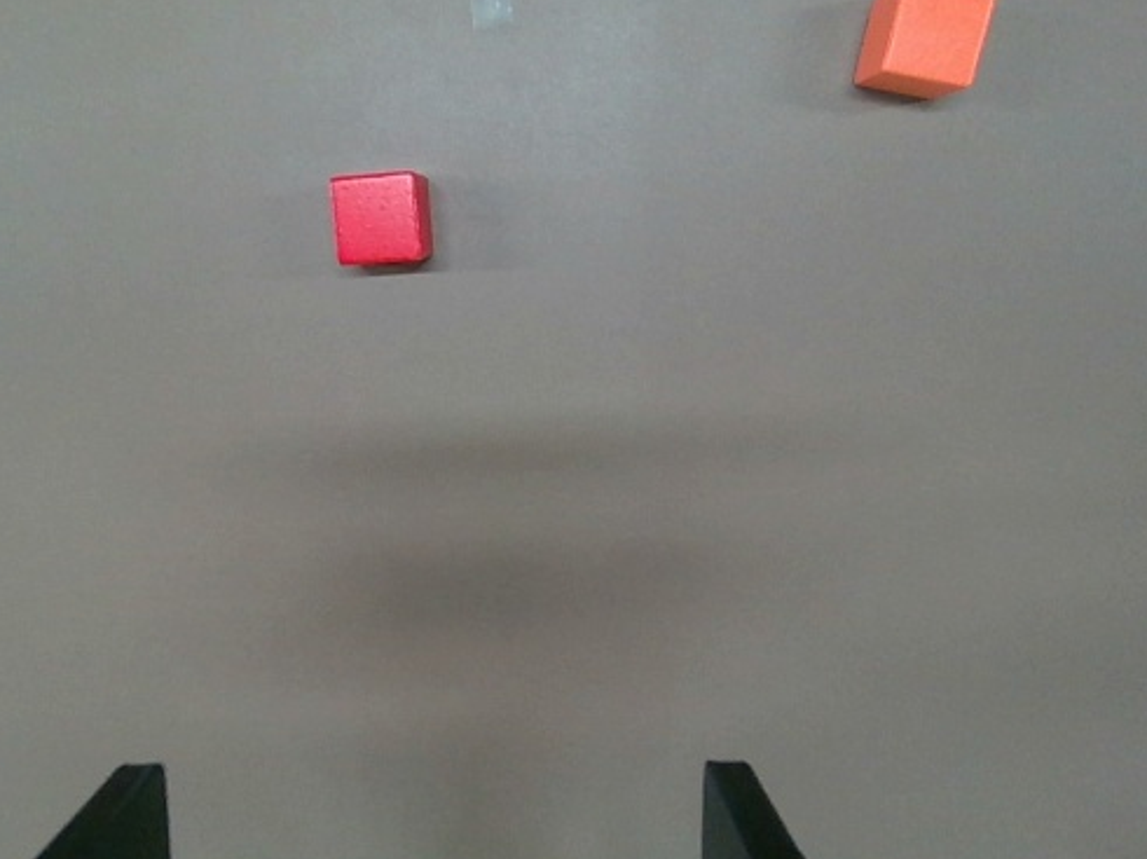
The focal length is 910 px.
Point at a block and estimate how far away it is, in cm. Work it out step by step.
Position in the image: (925, 26)
Edge pixels: (869, 23), (981, 51)
Apparent size = √((981 − 869)² + (51 − 23)²) = 115 px
True size ≈ 6.0 cm
Depth = focal length × true size ÷ apparent size = 910 × 6.0 ÷ 115 = 47.5 cm
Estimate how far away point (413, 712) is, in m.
0.64
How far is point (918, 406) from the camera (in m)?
0.57
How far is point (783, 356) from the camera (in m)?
0.57
